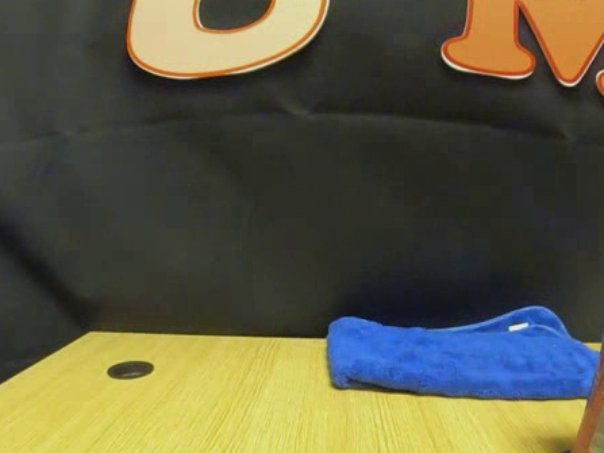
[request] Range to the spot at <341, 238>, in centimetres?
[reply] That's 54.6 centimetres.
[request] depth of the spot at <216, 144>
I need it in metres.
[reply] It's about 0.532 metres away.
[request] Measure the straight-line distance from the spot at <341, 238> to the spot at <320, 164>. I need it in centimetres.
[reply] Straight line: 10.9 centimetres.
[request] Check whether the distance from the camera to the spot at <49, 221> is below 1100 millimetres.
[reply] Yes
